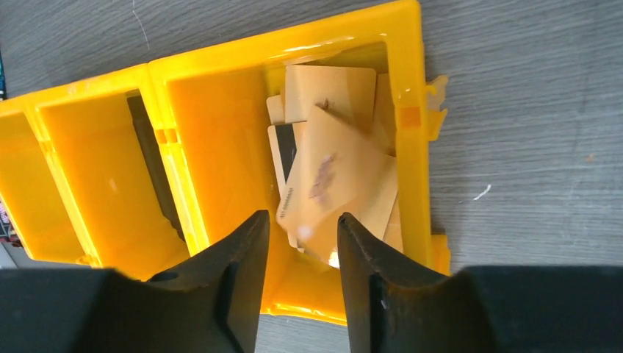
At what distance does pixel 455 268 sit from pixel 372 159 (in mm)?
87

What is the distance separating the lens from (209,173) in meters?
0.165

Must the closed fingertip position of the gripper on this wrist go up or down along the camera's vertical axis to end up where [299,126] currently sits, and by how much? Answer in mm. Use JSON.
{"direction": "up", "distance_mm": 50}

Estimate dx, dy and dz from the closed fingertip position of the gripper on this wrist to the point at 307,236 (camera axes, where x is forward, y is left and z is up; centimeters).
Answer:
(4.8, -0.3, -1.7)

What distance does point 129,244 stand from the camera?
252mm

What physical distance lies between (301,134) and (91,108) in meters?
0.156

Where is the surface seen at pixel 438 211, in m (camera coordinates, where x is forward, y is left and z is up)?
(0.187, -0.077, -0.018)

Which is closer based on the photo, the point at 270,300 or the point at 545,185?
the point at 545,185

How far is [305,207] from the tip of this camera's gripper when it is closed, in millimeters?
45

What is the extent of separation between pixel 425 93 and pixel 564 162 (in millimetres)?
102

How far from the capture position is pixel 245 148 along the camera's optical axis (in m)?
0.188

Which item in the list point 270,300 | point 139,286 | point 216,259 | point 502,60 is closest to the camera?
point 139,286

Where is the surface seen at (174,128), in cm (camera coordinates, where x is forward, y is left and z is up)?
(14.9, 6.3, 2.4)

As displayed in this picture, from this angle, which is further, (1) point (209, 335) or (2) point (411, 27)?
(2) point (411, 27)

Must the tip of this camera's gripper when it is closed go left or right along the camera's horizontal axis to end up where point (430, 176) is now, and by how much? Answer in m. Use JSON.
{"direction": "right", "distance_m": 0.073}

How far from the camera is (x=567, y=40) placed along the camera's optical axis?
13.5cm

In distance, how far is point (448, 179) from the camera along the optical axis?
177 millimetres

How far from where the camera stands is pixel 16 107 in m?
0.210

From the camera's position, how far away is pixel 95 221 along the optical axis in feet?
0.754

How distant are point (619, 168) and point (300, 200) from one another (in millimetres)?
155

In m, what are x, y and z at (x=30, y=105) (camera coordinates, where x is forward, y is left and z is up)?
(0.201, 0.177, 0.048)

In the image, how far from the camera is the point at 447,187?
0.179 m

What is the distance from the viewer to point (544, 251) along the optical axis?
0.168 metres

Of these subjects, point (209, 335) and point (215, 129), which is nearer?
point (209, 335)

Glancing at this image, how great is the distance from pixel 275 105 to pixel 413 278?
0.147m

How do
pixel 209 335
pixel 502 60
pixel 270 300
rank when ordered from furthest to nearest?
1. pixel 270 300
2. pixel 502 60
3. pixel 209 335
